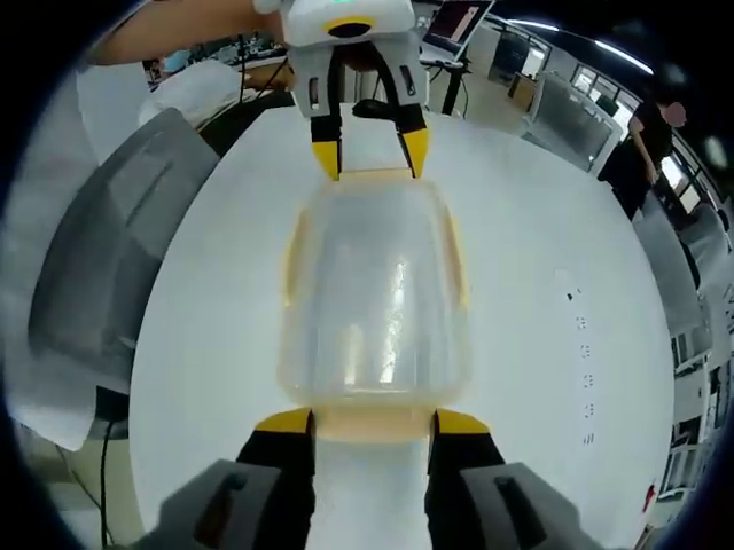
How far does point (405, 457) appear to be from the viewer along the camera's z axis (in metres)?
0.181

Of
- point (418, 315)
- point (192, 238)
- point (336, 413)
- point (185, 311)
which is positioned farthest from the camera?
point (192, 238)

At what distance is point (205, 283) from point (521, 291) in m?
0.386

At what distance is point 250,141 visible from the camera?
1.225ft

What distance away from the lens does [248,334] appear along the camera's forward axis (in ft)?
0.722

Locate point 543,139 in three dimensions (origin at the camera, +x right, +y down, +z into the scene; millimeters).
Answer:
(836, -744, 754)

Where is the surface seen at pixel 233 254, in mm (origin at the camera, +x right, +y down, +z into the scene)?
(-165, -47, 258)

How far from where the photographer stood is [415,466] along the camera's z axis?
0.582 feet

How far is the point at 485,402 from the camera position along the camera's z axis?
20.5cm

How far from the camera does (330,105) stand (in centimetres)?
14.0

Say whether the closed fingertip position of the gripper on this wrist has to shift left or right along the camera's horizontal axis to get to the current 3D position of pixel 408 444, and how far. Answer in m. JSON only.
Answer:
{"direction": "right", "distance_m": 0.024}

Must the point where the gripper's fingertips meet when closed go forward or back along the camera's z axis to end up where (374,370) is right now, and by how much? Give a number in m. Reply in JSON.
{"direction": "forward", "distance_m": 0.054}

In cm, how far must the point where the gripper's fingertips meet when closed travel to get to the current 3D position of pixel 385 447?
10.1

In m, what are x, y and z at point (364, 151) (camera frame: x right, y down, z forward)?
(-0.009, -0.240, 0.358)

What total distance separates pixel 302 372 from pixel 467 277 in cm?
20.5

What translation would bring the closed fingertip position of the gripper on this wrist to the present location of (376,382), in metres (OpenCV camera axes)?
(-0.006, 0.013, 0.050)

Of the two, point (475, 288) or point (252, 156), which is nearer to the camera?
point (475, 288)

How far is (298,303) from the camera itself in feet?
0.742

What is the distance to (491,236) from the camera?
0.969ft

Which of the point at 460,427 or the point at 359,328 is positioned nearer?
the point at 460,427

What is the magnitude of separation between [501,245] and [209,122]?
100.5 centimetres

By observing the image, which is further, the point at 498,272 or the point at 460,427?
the point at 498,272

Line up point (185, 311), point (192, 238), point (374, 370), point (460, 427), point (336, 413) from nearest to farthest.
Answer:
1. point (460, 427)
2. point (336, 413)
3. point (374, 370)
4. point (185, 311)
5. point (192, 238)

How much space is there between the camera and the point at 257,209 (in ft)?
0.954

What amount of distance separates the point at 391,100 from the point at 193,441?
0.361 meters

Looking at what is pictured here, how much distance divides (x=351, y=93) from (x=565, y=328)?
204.0cm

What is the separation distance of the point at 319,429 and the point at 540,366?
0.835ft
